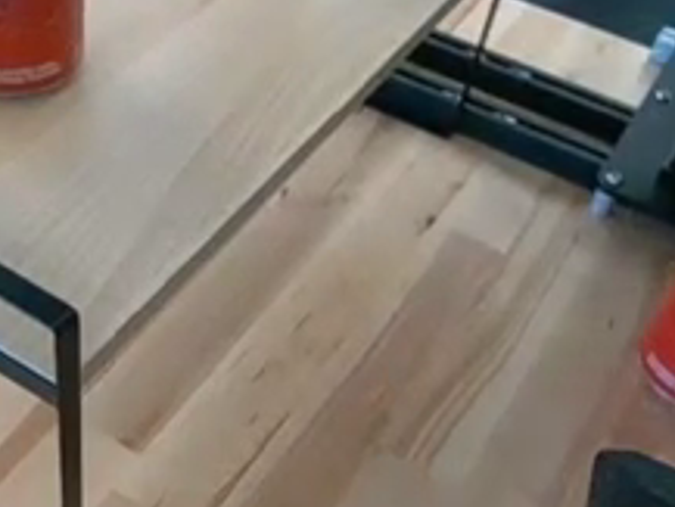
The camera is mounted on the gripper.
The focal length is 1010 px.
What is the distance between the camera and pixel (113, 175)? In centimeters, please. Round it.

39 centimeters.

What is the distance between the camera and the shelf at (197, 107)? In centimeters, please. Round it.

43 centimeters.

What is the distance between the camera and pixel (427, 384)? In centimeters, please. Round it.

54 centimeters.

